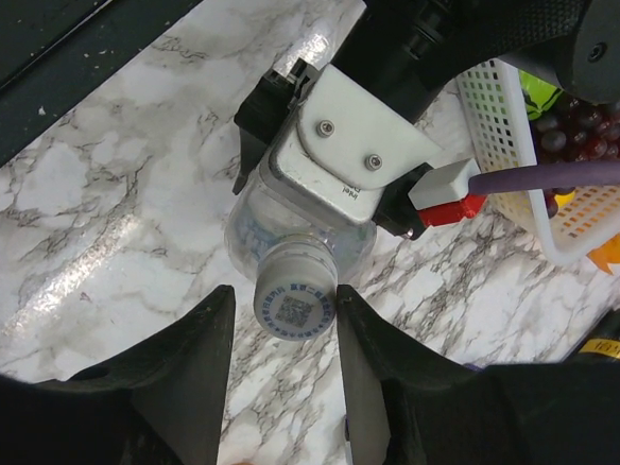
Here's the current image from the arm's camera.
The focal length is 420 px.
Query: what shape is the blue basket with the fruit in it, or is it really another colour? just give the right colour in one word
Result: white
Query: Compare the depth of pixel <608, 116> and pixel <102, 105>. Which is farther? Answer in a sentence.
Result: From the camera's viewpoint, the farther of pixel <608, 116> and pixel <102, 105> is pixel <608, 116>.
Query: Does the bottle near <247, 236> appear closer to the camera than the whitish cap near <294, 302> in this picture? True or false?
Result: false
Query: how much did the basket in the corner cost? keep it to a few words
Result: can't tell from the photo
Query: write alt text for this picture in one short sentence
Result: a robot gripper holds a clear container with a white cap above a marble-patterned surface, near a basket of fruit.
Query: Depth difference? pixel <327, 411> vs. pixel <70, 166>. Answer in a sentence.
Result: Along the optical axis, pixel <327, 411> lies beyond pixel <70, 166> by 16.1 centimetres.
